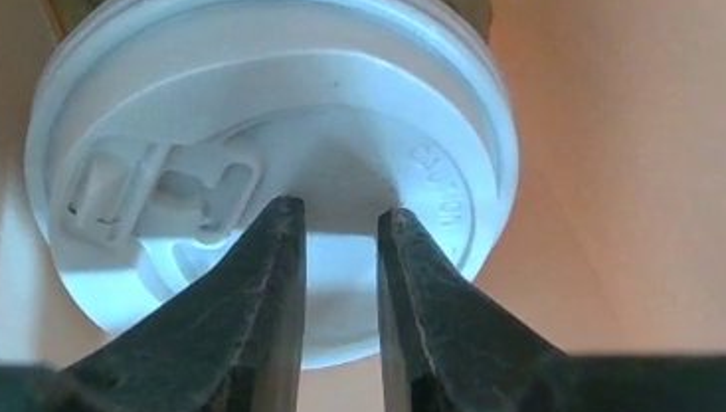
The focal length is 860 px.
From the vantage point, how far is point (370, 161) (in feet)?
0.50

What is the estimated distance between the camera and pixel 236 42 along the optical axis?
139 millimetres

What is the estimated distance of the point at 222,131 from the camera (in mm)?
146

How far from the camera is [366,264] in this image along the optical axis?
6.34 inches

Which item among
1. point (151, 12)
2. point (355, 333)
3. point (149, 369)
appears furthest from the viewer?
point (355, 333)

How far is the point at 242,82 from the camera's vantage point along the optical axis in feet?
0.46

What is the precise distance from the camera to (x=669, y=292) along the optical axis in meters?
0.20

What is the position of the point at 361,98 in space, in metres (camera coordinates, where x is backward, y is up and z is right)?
(-0.144, 0.018, 0.000)

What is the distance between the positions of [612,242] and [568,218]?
0.01m

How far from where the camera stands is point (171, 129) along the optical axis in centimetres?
14.4

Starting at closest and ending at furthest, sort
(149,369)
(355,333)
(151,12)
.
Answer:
(149,369)
(151,12)
(355,333)

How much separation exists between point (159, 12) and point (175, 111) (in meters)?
0.02

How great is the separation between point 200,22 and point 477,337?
8.0cm

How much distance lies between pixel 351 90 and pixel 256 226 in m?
0.03

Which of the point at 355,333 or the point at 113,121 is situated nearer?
the point at 113,121

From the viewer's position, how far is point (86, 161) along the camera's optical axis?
0.15m

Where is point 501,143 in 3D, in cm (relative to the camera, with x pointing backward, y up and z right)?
(-15.9, 1.2, 2.6)

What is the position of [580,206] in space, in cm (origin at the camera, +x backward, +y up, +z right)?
(-21.3, 0.0, 5.4)

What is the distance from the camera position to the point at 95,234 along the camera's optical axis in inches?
6.20

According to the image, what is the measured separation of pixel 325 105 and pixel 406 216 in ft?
0.08

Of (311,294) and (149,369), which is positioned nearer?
(149,369)

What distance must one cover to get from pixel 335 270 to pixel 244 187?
0.02m
